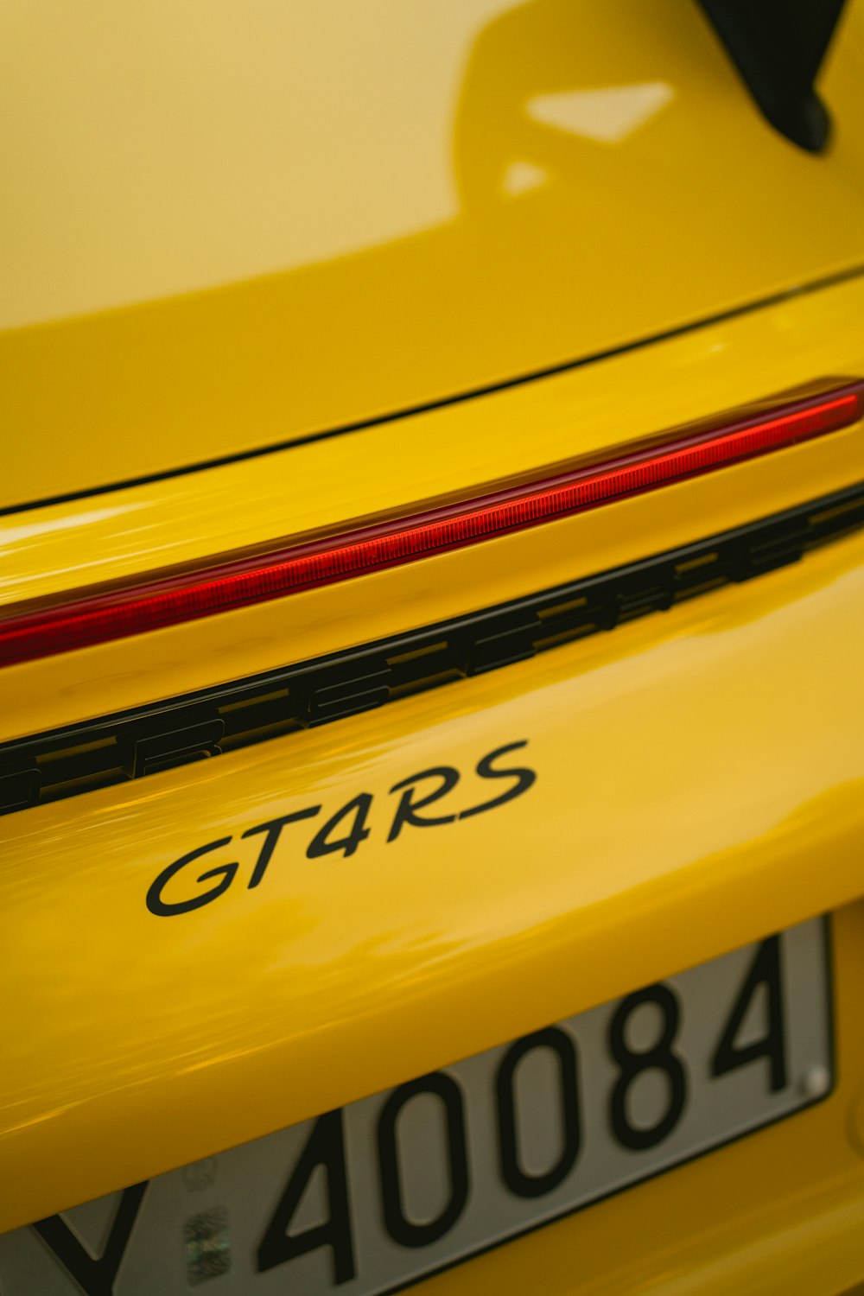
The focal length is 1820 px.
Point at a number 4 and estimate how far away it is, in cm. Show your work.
Pixel: (775, 1020)
Edges: (771, 936), (771, 1091)
Span in pixels = 1091 − 936 = 155 px
Actual span ≈ 7.0 cm
Distance from the camera = focal length × actual span ÷ span in pixels = 1820 × 7.0 ÷ 155 = 82.2 cm
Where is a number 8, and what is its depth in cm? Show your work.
Pixel: (644, 1064)
Edges: (641, 1151), (651, 985)
Span in pixels = √((651 − 641)² + (1151 − 985)²) = 166 px
Actual span ≈ 7.3 cm
Distance from the camera = focal length × actual span ÷ span in pixels = 1820 × 7.3 ÷ 166 = 80.0 cm
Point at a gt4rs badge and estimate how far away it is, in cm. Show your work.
Pixel: (337, 829)
Edges: (147, 896), (527, 767)
Span in pixels = √((527 − 147)² + (896 − 767)²) = 401 px
Actual span ≈ 16.6 cm
Distance from the camera = focal length × actual span ÷ span in pixels = 1820 × 16.6 ÷ 401 = 75.3 cm
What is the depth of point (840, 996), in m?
0.819
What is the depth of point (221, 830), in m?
0.745
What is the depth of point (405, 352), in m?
0.804
